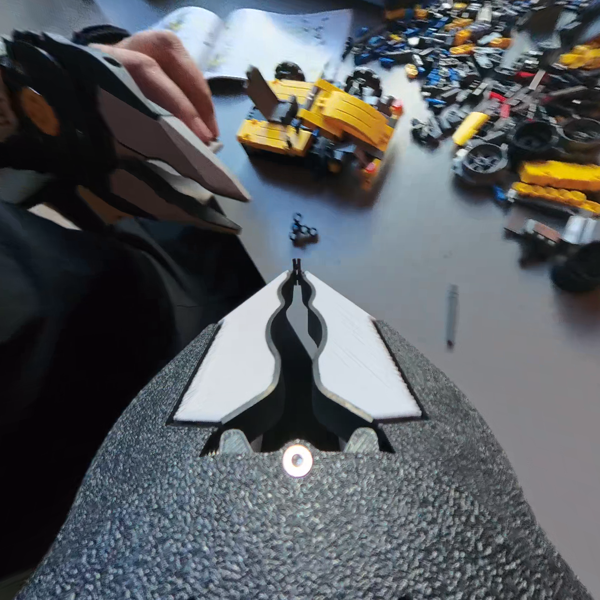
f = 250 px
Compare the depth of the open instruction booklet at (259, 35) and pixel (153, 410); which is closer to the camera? pixel (153, 410)
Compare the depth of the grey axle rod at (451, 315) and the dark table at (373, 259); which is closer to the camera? grey axle rod
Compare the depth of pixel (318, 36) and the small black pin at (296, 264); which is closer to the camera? small black pin at (296, 264)
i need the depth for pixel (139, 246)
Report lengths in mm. 368
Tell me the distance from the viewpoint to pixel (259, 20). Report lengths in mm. 332
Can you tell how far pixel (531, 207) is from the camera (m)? 0.194
